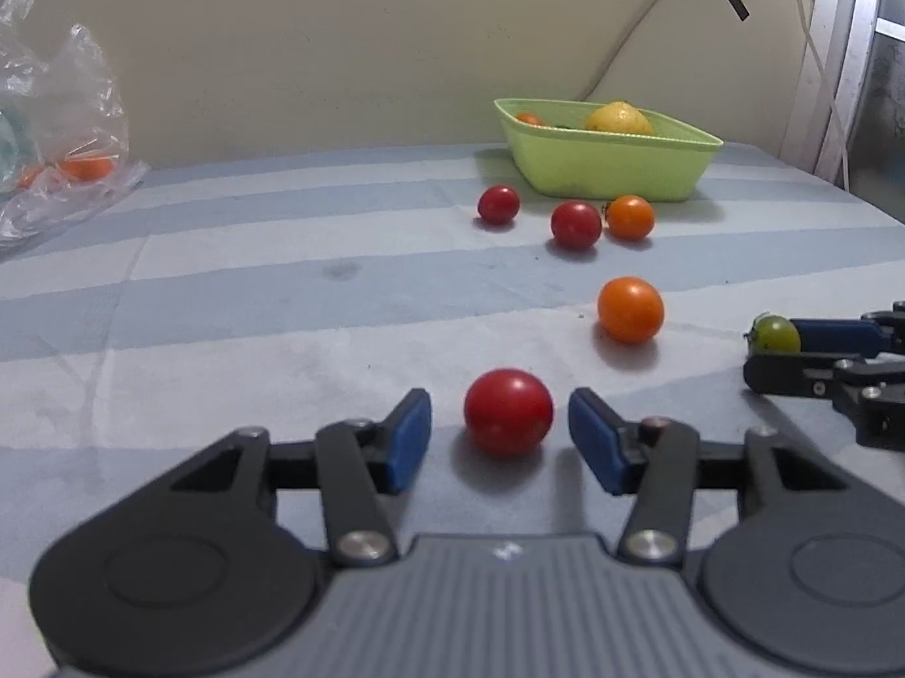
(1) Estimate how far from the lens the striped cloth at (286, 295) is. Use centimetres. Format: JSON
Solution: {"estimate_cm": 23.3}
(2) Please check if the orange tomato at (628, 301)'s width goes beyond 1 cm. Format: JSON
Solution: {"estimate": true}
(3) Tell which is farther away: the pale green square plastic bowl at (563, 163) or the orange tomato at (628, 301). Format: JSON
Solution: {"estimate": "pale green square plastic bowl"}
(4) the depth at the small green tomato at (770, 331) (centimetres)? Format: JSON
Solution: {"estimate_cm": 20.3}
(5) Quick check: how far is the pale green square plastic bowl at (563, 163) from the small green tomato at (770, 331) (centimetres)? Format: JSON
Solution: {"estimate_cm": 20.2}
